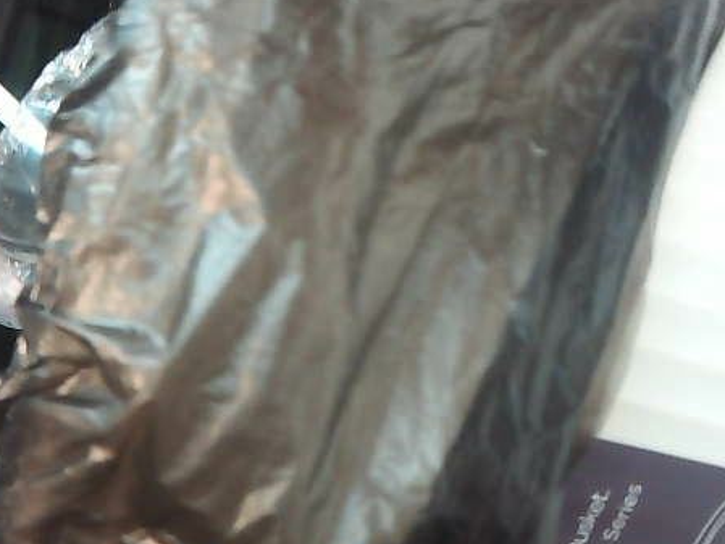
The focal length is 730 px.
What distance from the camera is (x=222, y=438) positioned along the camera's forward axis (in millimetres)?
86

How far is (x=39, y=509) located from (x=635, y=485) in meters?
0.091

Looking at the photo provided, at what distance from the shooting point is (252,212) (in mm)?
93

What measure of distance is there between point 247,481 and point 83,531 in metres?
0.021

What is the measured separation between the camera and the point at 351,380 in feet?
0.294

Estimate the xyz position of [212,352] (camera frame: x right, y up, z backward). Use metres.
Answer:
(-0.018, -0.010, -0.088)

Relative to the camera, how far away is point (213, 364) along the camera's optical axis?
88 millimetres

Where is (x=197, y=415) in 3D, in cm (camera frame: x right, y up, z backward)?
(-2.0, -1.7, -8.7)

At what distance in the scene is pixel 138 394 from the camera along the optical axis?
0.086 metres

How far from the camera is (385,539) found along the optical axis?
85mm

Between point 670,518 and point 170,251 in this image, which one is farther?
point 670,518

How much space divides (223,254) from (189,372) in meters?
0.015

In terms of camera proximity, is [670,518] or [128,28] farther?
[670,518]

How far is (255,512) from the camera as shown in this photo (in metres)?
0.085

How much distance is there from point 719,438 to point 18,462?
0.107 metres

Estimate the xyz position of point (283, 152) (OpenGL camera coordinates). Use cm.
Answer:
(-1.0, 1.5, -9.5)

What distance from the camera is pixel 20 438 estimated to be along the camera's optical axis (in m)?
0.088

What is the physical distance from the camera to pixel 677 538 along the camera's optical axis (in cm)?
12.6

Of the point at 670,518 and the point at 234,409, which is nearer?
the point at 234,409

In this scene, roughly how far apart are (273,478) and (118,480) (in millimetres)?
19
